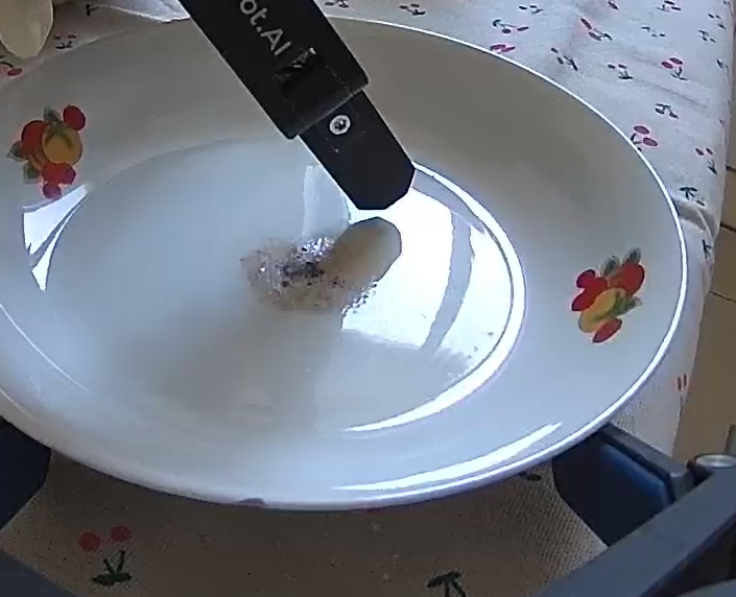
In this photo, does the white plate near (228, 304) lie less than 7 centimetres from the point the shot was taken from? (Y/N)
N
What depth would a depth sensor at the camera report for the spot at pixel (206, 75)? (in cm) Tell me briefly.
About 20.4 centimetres from the camera.
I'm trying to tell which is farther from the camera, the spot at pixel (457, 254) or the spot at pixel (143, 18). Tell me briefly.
The spot at pixel (143, 18), I'd say.
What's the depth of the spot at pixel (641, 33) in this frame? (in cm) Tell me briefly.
Approximately 34.5 centimetres.
